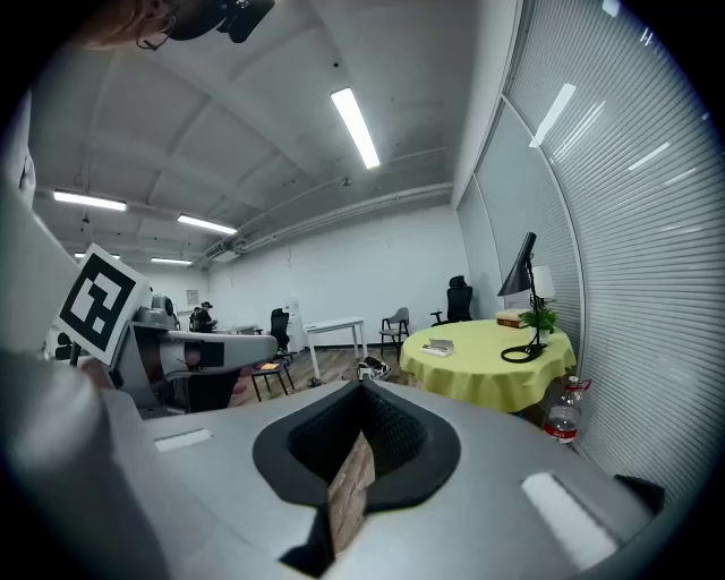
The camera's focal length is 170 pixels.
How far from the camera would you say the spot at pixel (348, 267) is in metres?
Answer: Close to 3.64 m.
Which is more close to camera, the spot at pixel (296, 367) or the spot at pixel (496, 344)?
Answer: Looks like the spot at pixel (496, 344).
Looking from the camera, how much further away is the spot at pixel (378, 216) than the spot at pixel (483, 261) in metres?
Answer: The gap is 1.40 m.
